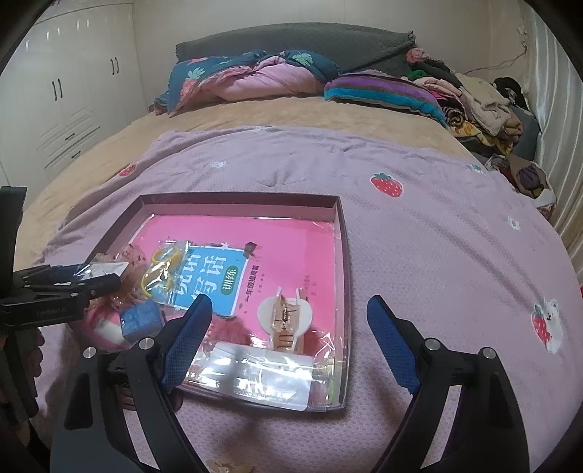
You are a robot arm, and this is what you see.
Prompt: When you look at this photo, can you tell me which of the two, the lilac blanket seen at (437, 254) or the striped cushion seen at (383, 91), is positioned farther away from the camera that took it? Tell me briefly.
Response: The striped cushion is deeper.

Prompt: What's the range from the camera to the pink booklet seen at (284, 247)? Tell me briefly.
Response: About 10.0 inches from the camera.

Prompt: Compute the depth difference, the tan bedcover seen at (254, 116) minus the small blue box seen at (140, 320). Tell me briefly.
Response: It's 22.5 inches farther away.

